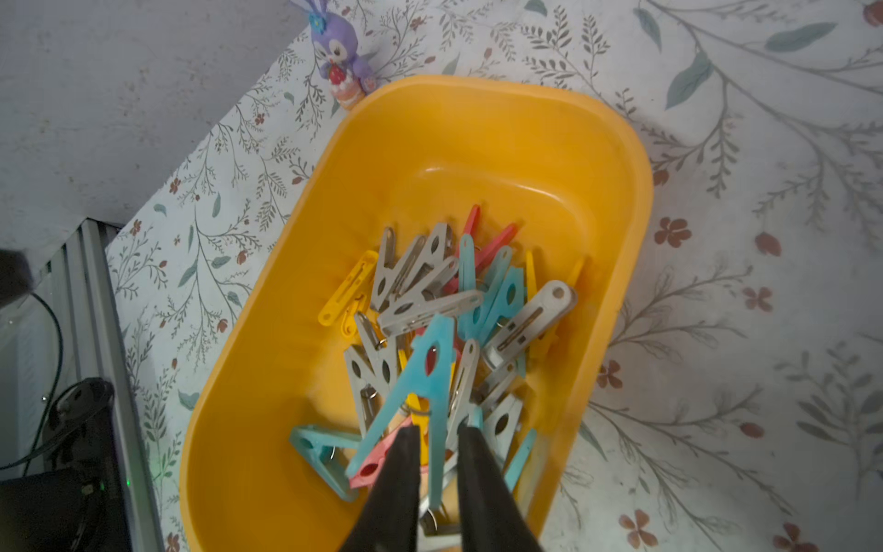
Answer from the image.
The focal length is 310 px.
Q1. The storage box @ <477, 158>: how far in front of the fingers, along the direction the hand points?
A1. Only counting the approach direction, the storage box @ <477, 158> is forward of the fingertip plane by 14.9 cm.

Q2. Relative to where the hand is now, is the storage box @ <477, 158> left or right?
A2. To bring the tool in line with the storage box @ <477, 158>, nudge it right.

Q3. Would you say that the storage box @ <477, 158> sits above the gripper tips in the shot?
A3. Yes.

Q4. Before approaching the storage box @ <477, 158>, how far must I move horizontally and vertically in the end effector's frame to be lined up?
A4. Aligning the claw with the storage box @ <477, 158> in the gripper frame takes 2.4 cm right and 5.9 cm up.

